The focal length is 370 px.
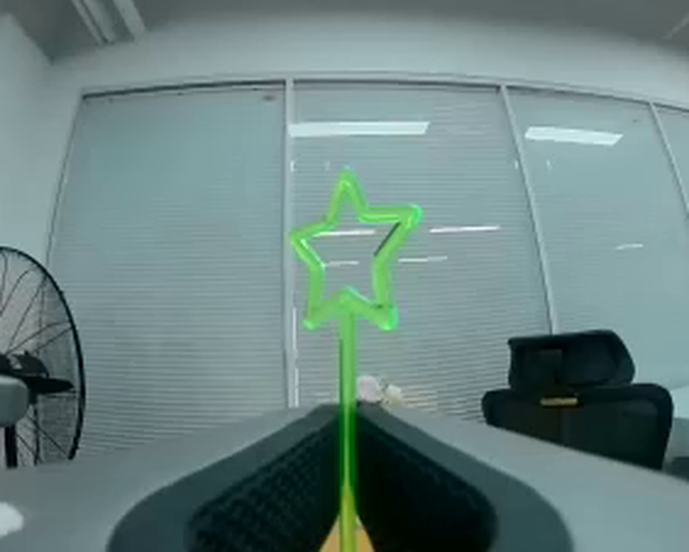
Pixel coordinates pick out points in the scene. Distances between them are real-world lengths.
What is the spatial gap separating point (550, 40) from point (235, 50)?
1.887 meters

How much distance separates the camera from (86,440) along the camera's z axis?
1276mm

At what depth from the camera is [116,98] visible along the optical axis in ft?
5.064

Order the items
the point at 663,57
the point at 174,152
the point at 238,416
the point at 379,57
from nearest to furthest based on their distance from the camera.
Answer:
1. the point at 238,416
2. the point at 174,152
3. the point at 379,57
4. the point at 663,57

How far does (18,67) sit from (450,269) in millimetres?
2386

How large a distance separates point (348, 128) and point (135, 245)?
3.512 feet

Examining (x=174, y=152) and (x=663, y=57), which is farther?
(x=663, y=57)

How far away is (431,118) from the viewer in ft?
5.386

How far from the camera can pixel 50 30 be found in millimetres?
1560

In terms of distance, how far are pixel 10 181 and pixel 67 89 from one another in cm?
58.2

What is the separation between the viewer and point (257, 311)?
1.437m

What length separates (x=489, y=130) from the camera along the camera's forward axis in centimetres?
165.4

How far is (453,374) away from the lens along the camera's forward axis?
1444 millimetres

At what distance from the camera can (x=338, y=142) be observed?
1582 mm

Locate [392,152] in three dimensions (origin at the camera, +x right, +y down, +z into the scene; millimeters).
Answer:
(216, -553, 1590)

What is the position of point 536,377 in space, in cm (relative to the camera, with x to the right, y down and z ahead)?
(52.4, 29.0, 95.2)

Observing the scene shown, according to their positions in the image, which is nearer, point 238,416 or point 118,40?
point 238,416

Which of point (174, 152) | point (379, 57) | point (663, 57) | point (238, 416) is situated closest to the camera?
point (238, 416)

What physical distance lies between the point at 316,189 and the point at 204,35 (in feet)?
3.569

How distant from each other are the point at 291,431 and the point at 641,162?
8.047 feet

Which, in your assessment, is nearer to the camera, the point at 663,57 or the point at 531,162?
the point at 531,162

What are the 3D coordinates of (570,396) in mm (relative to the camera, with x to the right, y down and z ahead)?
(563, 318, 842)

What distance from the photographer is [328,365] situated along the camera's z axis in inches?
56.28
